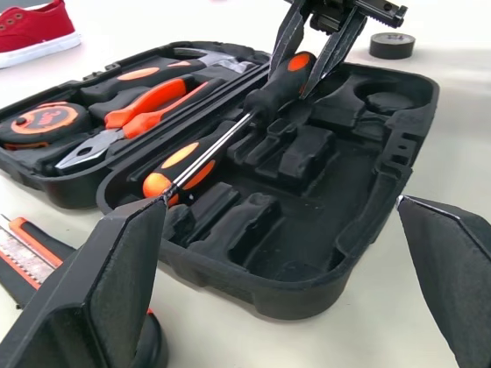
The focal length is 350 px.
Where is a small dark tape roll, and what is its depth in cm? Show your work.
Location: (392, 45)
Endpoints: (369, 46), (413, 46)
Span in the image = 413 - 369 = 44 px
Real span ≈ 5.0 cm
Depth = focal length · real span / span in the image = 350 · 5.0 / 44 = 39.8 cm
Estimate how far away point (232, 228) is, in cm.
16.4
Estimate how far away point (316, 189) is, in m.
0.21
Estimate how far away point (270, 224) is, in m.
0.18
